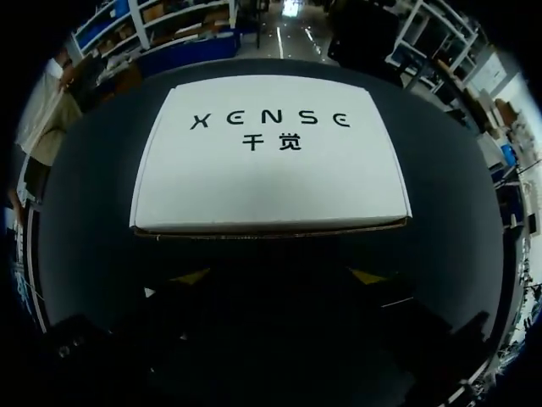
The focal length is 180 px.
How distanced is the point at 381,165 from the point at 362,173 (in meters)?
0.02

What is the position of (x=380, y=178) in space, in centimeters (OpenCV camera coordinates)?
(8.2, -2.5, 12.6)

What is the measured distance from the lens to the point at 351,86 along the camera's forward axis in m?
0.16

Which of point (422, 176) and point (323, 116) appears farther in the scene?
point (422, 176)

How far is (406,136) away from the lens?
191 millimetres

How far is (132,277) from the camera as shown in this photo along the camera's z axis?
0.12 m

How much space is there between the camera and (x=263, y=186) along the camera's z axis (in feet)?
0.38

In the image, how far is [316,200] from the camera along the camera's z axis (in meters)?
0.12

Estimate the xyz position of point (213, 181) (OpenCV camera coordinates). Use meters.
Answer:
(-0.044, -0.019, 0.113)

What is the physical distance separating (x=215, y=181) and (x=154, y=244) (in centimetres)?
8.9

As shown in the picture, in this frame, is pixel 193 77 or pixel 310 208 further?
pixel 193 77

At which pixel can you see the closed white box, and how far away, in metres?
(269, 177), 0.118 metres

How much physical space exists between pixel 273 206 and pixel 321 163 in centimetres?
4.8

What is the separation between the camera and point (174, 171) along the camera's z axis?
0.370 ft

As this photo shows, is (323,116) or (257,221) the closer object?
(257,221)

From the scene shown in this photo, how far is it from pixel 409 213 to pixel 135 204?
0.22 meters

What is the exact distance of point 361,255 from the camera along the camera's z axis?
14.4 cm

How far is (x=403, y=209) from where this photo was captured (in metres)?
0.12
